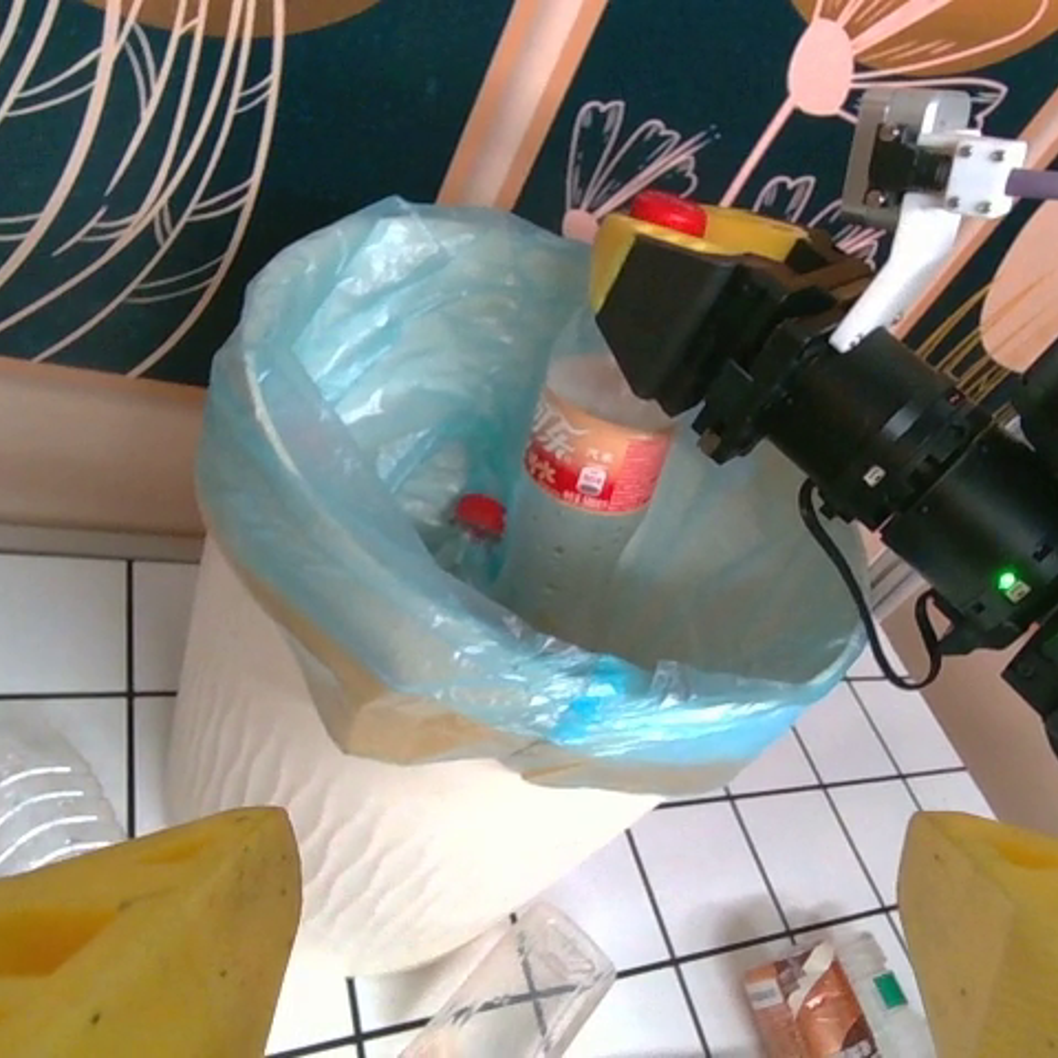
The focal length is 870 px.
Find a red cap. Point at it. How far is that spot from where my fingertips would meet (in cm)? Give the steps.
Where the fingertips would meet: at (599, 851), depth ≈ 9.4 cm
Red cap: at (657, 208), depth ≈ 33.1 cm
Ahead = object depth - fingertip depth = 33.1 - 9.4 = 23.7 cm
Right of the fingertips ≈ 2.6 cm
Down from the fingertips ≈ -15.8 cm
Total distance = √(ahead² + right² + down²) = √(23.7² + 2.6² + (-15.8)²) = 28.6 cm
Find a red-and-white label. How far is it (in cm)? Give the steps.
Pixel: (598, 463)
Edges: (531, 438), (656, 480)
Size in pixels = √((656 - 531)² + (480 - 438)²) = 132 px
Real size ≈ 5.7 cm
Depth = focal length · real size / size in pixels = 870 · 5.7 / 132 = 37.6 cm
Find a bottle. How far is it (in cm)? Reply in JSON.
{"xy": [20, 805], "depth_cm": 42.3}
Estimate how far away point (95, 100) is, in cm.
38.8
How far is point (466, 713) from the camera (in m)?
0.23
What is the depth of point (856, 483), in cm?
29.8
